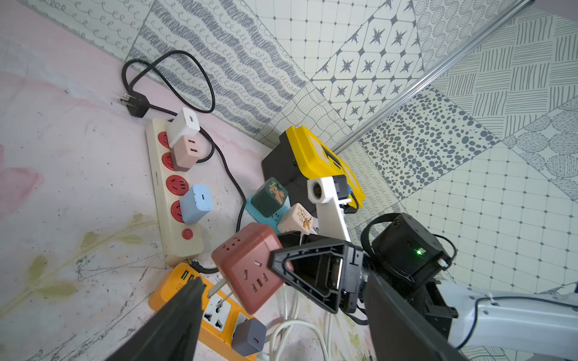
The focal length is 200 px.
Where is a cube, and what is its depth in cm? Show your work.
Pixel: (195, 202)
Edge pixels: (180, 207), (211, 200)
Size in pixels = sqrt((211 - 180)^2 + (207 - 200)^2) = 32 px
True size ≈ 4.8 cm
Distance = focal length * true size / size in pixels = 200 * 4.8 / 32 = 30.0 cm
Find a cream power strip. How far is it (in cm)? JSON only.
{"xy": [181, 237], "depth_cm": 29.6}
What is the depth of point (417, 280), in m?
0.26
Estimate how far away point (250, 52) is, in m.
0.55
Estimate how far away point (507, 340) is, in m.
0.26
